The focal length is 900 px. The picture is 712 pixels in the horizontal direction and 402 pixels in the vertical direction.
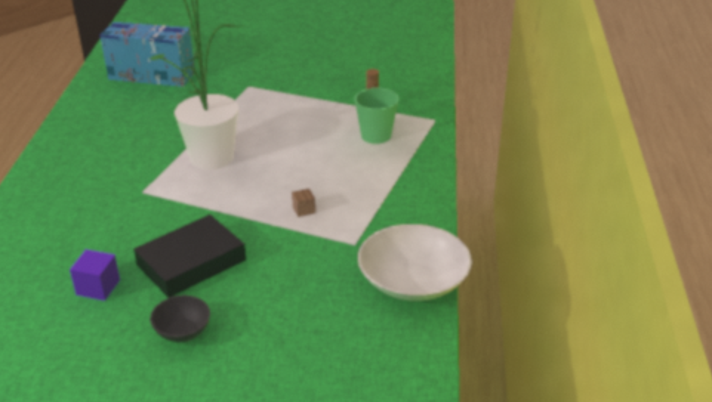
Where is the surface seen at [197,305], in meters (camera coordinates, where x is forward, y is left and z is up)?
(1.245, 0.222, -0.146)

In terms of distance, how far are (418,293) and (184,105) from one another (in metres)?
0.550

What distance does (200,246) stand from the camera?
133.4cm

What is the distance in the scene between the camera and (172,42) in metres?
1.759

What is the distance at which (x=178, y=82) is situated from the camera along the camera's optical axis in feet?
5.941

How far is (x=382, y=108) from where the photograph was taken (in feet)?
5.159

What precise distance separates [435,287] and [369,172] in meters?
0.315

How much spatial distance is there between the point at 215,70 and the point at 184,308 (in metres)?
0.756

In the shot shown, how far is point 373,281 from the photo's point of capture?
4.123 ft

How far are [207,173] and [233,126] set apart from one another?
0.314ft

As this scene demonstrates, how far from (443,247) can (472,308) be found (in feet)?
3.545

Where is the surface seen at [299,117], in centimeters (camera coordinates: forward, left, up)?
(170.5, 10.7, 15.8)

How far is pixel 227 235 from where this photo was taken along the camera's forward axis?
1355 millimetres

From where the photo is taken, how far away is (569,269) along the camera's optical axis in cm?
137.7

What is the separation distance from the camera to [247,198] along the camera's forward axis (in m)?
1.490

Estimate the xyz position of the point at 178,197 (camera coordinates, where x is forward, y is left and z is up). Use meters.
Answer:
(1.494, 0.299, 0.007)

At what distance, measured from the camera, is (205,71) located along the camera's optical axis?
1.484 m
